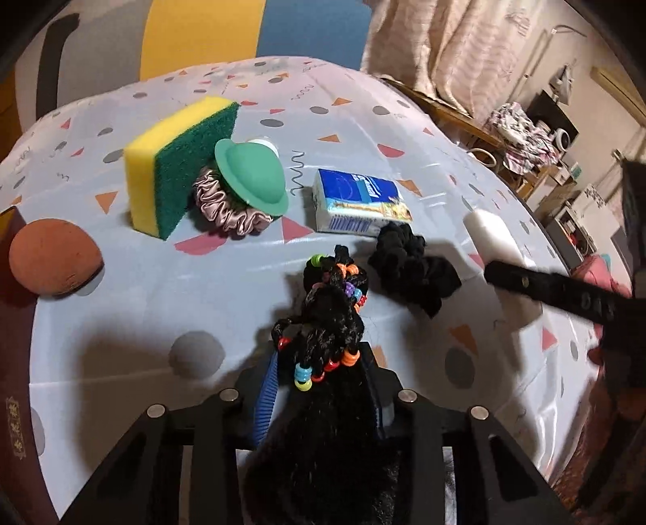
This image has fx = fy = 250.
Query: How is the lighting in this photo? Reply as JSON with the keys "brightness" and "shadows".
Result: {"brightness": "moderate, with brighter patches on the sheet", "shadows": "visible beside the objects and the gripper"}
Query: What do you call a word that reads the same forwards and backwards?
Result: A palindrome
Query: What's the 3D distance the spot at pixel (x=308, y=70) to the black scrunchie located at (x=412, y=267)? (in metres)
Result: 0.505 m
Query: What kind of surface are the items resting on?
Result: They are on a pale surface covered with a sheet patterned with coloured triangles, dots and squiggles.
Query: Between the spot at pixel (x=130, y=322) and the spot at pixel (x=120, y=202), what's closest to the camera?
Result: the spot at pixel (x=130, y=322)
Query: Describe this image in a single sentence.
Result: A black gripper reaches toward a black hair tie with colourful beads on a patterned cloth, among a yellow and green sponge, a satiny scrunchie with a green domed object, a blue and white packet, a black scrunchie and a few other items.
